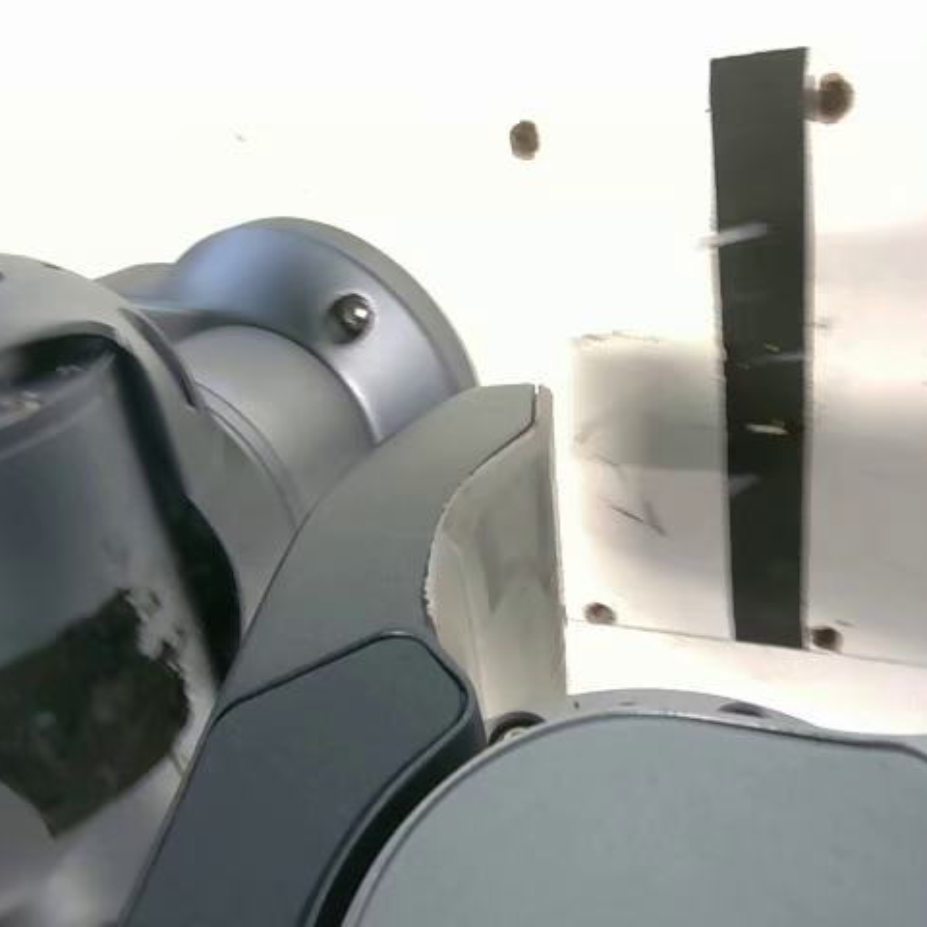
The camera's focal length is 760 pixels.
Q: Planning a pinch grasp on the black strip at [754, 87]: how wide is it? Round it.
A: 2 centimetres
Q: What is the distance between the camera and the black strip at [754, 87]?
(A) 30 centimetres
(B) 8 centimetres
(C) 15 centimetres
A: C
